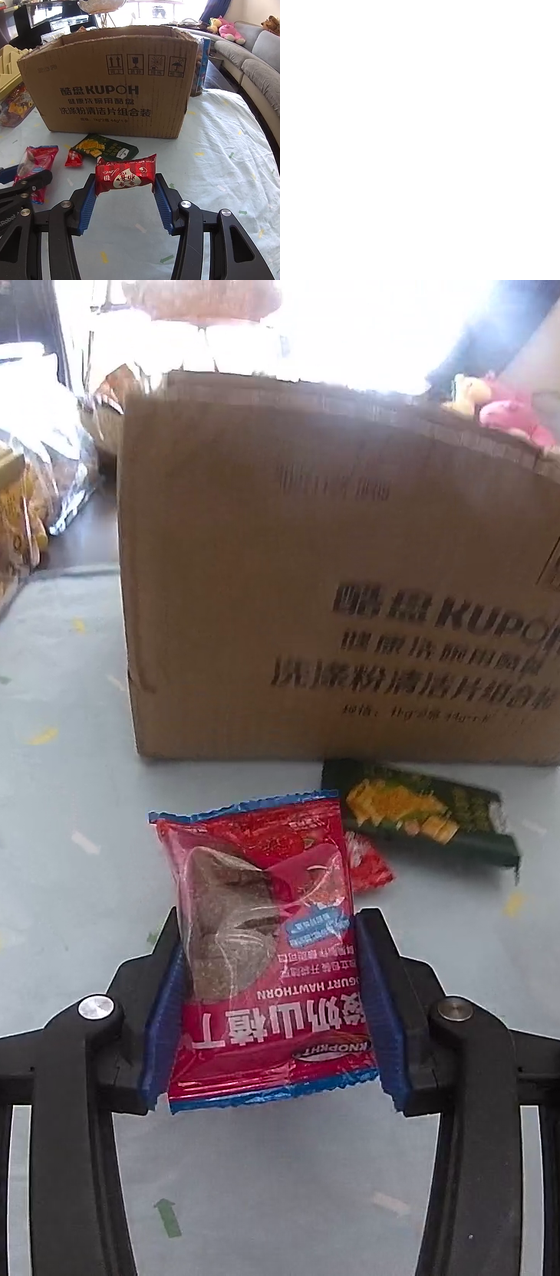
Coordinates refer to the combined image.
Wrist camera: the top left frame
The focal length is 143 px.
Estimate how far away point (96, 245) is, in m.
0.123
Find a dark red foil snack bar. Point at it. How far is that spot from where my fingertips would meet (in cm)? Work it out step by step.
Where the fingertips would meet: at (126, 177), depth: about 12.9 cm
Dark red foil snack bar: at (126, 175), depth: about 10.1 cm
Forward = object depth - fingertip depth = 10.1 - 12.9 = -2.8 cm
Right of the fingertips: about -0.1 cm
Down from the fingertips: about -0.9 cm
Distance = sqrt(forward^2 + right^2 + down^2) = sqrt((-2.8)^2 + (-0.1)^2 + (-0.9)^2) = 2.9 cm
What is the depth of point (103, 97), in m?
0.169
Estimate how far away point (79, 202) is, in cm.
7.6
